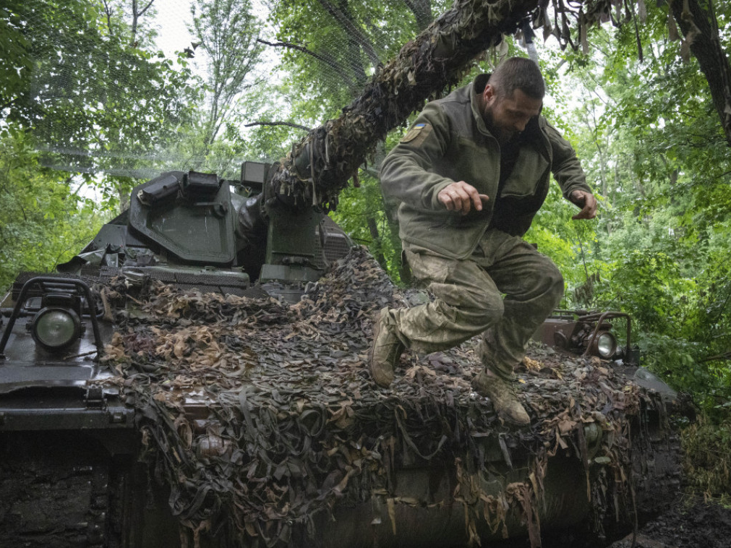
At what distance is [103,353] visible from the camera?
3.15 m

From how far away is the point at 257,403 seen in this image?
2973mm

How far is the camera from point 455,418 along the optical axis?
328 centimetres

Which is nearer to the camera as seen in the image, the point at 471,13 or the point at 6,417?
the point at 6,417

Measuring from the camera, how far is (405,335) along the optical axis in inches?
128

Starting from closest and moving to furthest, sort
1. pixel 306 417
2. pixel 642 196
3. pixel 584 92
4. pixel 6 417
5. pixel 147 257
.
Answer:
1. pixel 6 417
2. pixel 306 417
3. pixel 147 257
4. pixel 642 196
5. pixel 584 92

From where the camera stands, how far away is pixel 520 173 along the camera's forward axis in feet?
11.0

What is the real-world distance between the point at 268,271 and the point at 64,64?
6.08m

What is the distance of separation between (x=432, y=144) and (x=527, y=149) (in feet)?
1.80

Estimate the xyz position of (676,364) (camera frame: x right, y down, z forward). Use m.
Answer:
(3.02, 0.88, 6.86)

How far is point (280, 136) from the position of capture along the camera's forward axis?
43.7 ft

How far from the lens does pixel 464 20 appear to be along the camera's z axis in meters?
3.57

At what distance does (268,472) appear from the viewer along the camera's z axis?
2.86 meters

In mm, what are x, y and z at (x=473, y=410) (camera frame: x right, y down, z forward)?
(516, 649, 3362)

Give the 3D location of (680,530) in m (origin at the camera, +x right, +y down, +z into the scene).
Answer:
(2.23, 1.82, 5.00)

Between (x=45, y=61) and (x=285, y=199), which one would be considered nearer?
(x=285, y=199)

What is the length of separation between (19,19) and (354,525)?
8227 mm

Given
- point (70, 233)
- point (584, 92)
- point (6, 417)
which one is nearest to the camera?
point (6, 417)

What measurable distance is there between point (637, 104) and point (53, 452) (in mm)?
7374

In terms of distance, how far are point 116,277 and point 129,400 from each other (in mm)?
1620

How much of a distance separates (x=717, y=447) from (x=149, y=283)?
5.28 m

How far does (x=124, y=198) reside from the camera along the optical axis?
1690 cm

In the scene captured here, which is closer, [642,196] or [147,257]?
[147,257]
